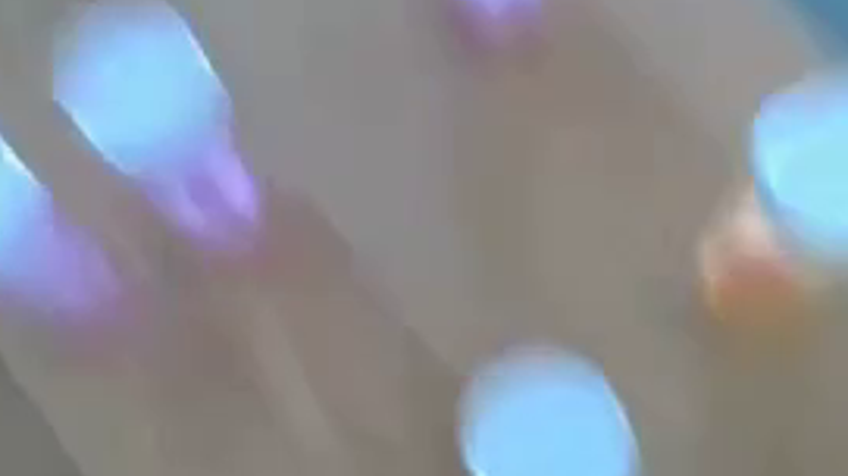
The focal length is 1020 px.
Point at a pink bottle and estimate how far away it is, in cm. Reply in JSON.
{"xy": [142, 92], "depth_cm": 17.6}
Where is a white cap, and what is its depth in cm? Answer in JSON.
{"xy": [837, 136], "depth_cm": 16.4}
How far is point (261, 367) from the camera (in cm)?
22.9
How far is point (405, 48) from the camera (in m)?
0.240
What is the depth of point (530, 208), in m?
0.231
